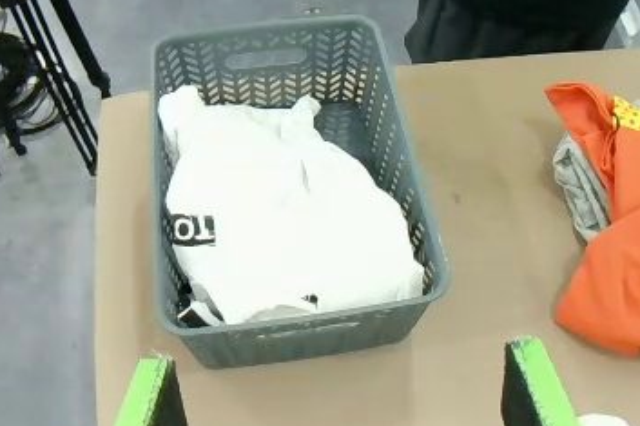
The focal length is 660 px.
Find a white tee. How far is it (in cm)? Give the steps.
Location: (276, 223)
Opposite edges: (165, 211), (373, 183)
Apparent size = √((373 - 165)² + (211 - 183)²) = 210 px
Physical size ≈ 17.9 cm
Depth = focal length · physical size / apparent size = 660 · 17.9 / 210 = 56.3 cm
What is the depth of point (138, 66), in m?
1.92
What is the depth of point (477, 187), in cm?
68.5
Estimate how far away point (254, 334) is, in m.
0.48
